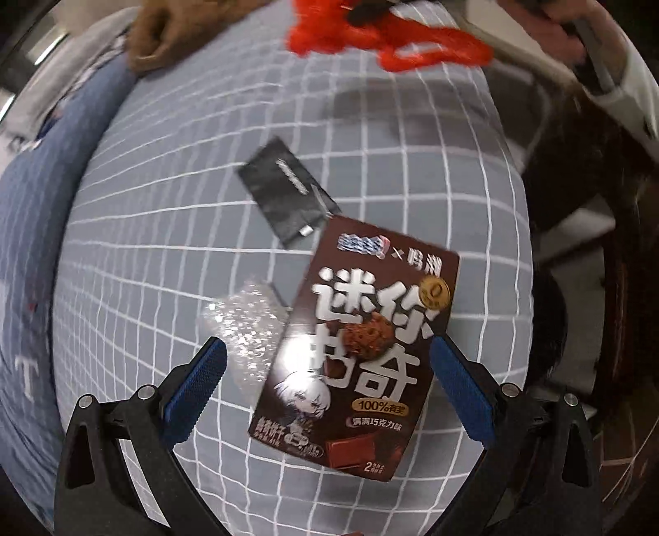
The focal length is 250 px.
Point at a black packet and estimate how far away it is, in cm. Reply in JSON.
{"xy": [284, 193], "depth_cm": 22.6}
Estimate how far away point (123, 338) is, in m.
0.248
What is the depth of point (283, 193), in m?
0.227
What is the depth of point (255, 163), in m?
0.243
